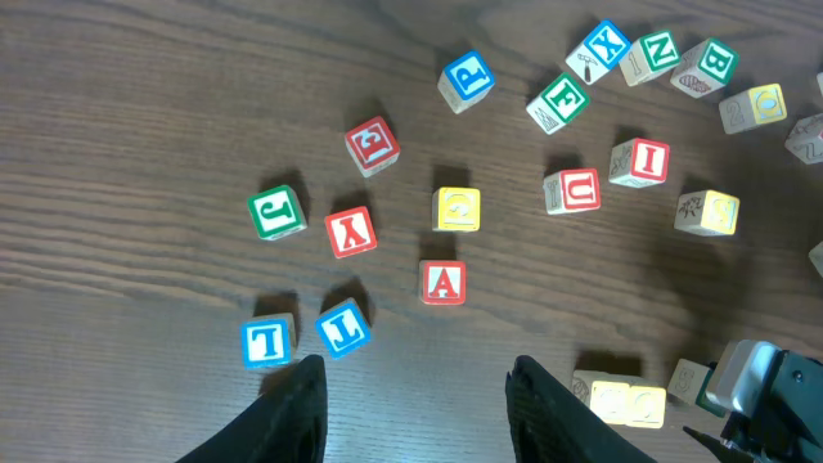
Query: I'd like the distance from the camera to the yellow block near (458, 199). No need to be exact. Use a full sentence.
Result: From where the picture was taken, the yellow block near (458, 199) is about 30 centimeters away.
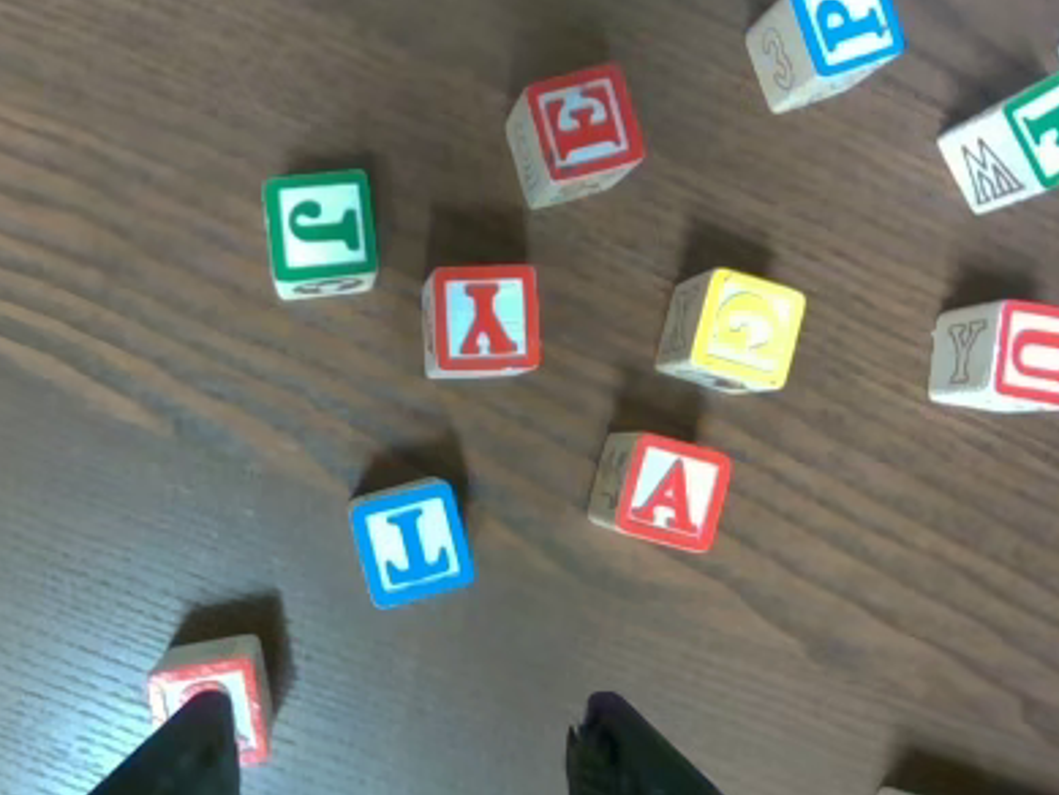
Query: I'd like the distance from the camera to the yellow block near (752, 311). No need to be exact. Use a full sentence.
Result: From where the picture was taken, the yellow block near (752, 311) is about 26 centimeters away.
